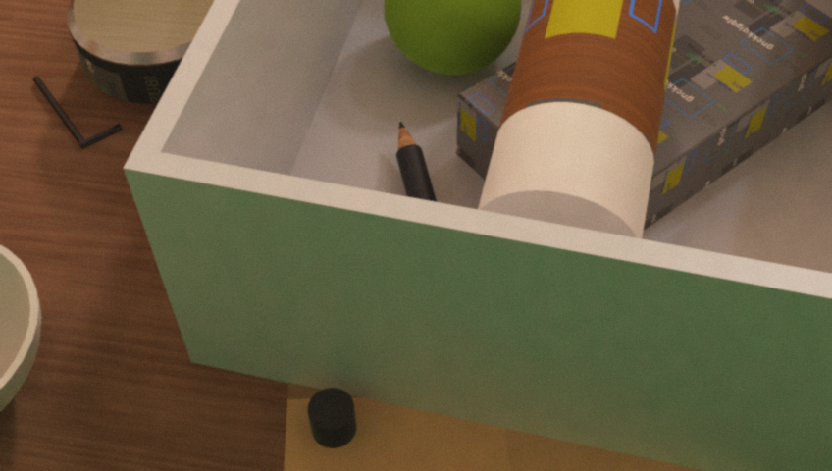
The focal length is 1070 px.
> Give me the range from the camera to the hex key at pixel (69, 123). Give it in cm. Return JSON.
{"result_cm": 51.6}
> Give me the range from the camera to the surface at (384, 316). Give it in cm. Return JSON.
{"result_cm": 37.4}
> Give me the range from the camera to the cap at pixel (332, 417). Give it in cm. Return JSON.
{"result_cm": 40.2}
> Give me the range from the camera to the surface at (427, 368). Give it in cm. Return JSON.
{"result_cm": 39.4}
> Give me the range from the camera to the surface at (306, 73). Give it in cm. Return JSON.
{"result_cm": 49.1}
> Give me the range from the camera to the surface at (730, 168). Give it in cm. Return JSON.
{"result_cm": 48.9}
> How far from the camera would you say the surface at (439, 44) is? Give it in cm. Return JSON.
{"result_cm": 49.4}
